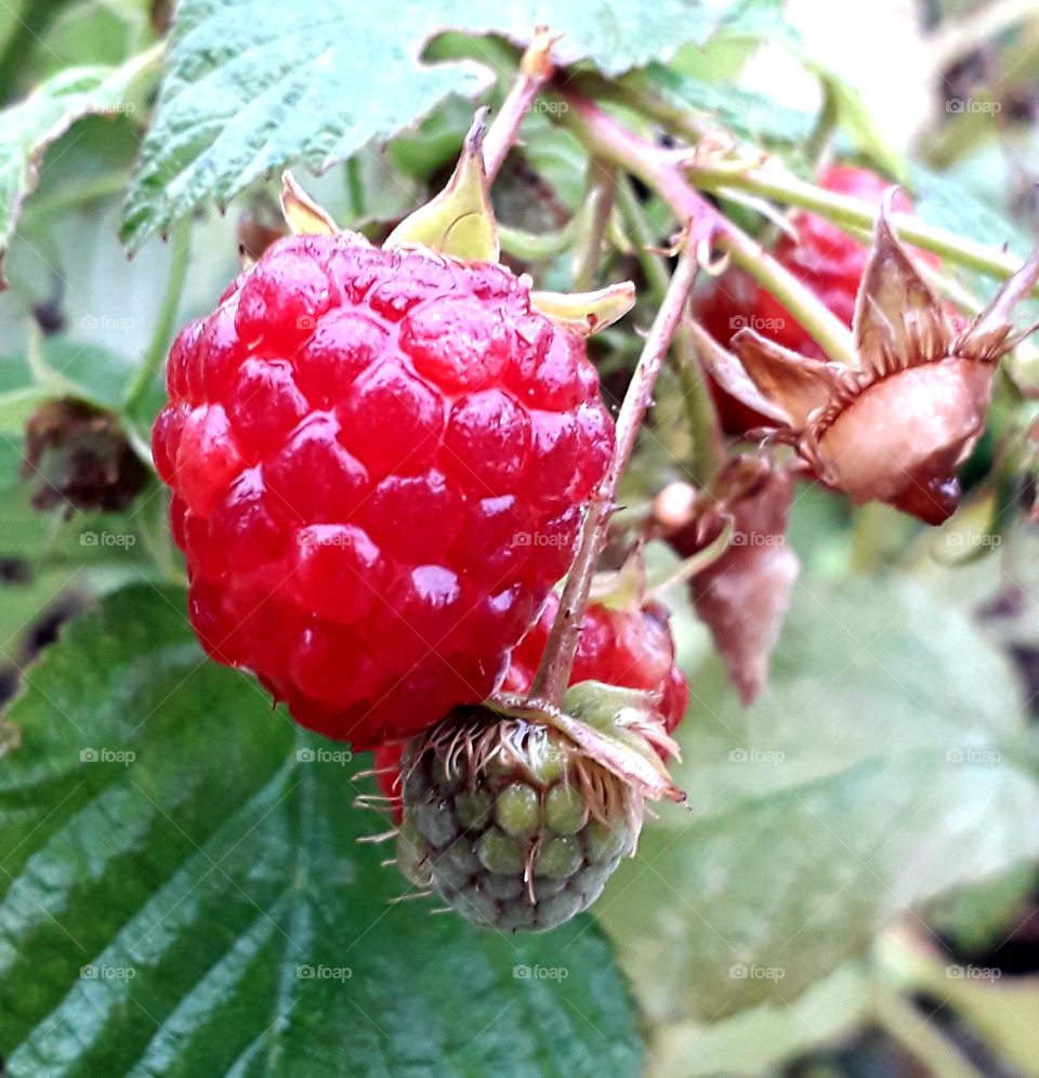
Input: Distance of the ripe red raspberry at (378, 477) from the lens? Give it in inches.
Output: 3 inches or so.
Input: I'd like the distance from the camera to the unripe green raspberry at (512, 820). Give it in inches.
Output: Approximately 3 inches.
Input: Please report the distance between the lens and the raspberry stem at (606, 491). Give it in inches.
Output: 3 inches from the camera.
